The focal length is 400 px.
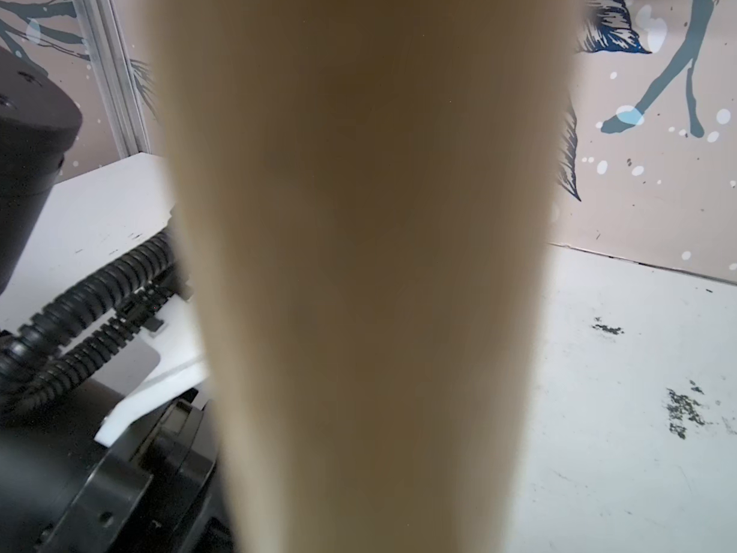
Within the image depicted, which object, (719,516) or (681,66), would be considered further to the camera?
(681,66)

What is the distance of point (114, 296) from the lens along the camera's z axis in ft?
0.37

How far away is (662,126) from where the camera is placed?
457mm

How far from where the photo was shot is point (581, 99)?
47.8cm

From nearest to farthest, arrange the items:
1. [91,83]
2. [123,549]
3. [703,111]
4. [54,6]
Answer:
[123,549] < [703,111] < [54,6] < [91,83]

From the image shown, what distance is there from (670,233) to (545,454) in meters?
0.37

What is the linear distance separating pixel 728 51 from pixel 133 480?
0.58 m

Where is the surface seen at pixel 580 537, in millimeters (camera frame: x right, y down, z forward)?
(128, 147, 243)

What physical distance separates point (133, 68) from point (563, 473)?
84.1cm

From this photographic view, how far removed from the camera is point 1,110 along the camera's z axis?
0.10 m

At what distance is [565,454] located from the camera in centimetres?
28.7

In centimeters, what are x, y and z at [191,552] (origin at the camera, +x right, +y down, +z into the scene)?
(-4.9, 7.1, 11.1)

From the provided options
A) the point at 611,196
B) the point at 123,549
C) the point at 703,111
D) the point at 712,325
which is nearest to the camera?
the point at 123,549

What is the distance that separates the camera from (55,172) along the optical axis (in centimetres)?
11.6

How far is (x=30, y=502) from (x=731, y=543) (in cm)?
35.2

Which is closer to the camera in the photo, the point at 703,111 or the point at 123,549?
the point at 123,549

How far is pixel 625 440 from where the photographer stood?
297mm

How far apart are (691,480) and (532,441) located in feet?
0.34

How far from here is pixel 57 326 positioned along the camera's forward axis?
0.333 feet

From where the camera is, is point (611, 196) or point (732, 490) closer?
point (732, 490)

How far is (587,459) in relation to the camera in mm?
284

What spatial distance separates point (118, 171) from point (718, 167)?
2.760 feet

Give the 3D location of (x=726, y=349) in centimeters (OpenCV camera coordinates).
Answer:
(33.6, 6.4, 37.6)
